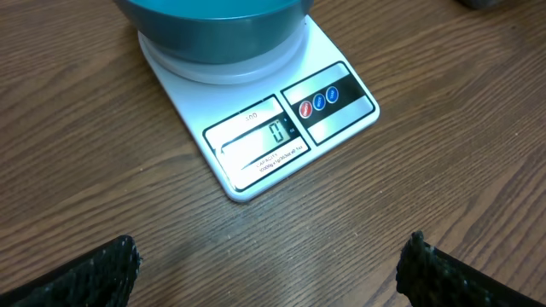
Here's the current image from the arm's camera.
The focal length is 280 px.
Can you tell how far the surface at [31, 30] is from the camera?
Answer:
25.5 cm.
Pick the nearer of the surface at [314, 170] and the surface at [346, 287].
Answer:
The surface at [346, 287].
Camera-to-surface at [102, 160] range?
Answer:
21.8 cm.
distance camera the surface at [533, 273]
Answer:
22.0 cm.
